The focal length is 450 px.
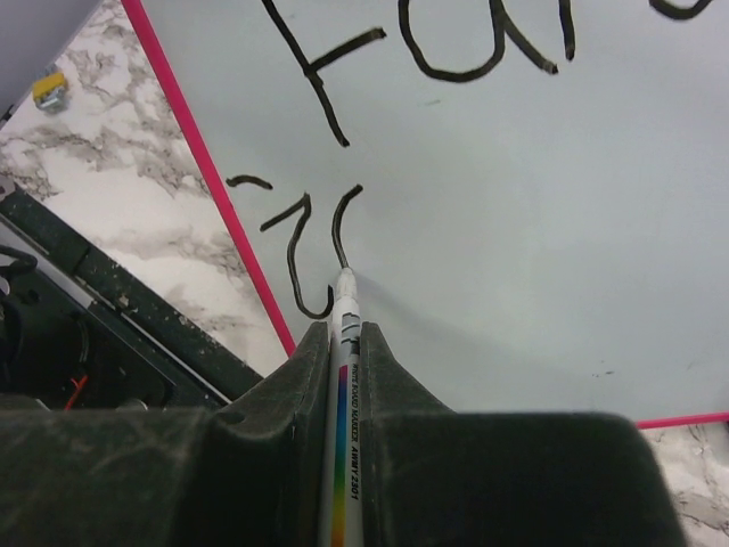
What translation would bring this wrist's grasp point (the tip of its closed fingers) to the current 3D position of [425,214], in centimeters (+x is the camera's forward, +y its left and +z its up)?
(2.4, -2.8, 4.3)

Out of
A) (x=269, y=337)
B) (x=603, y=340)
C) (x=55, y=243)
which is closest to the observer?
(x=603, y=340)

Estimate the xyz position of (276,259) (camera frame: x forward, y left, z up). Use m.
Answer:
(0.188, 0.038, 0.007)

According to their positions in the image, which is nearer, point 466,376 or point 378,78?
point 378,78

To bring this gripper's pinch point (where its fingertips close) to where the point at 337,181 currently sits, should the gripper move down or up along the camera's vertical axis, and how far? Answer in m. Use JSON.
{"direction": "up", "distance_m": 0.055}

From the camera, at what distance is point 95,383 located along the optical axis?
338 millimetres

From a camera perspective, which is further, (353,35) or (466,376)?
(466,376)

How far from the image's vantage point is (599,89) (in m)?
0.14

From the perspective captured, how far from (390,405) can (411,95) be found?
0.11 meters

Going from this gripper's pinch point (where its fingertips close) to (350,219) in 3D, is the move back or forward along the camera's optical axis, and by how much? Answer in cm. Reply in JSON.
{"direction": "forward", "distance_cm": 2.7}

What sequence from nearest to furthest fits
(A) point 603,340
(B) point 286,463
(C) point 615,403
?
(B) point 286,463 < (A) point 603,340 < (C) point 615,403

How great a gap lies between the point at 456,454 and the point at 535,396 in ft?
0.70

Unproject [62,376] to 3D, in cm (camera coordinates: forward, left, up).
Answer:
(33.1, 22.9, -7.5)

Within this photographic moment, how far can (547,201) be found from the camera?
0.17 m

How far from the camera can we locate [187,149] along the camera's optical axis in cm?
38.2

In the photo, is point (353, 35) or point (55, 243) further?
point (55, 243)

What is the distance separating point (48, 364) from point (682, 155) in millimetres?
390

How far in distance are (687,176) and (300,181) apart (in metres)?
0.14

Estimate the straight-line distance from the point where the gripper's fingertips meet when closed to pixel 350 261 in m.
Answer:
0.04

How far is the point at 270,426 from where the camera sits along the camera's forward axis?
0.226 ft

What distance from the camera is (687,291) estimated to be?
0.605 feet

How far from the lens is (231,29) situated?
0.14m

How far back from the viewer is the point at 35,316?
0.32m

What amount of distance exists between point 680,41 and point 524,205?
0.07 metres

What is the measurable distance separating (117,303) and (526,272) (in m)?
0.34

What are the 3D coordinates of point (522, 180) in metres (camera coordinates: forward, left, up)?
(0.163, -0.056, 0.035)

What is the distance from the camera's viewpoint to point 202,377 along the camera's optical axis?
13.25 inches
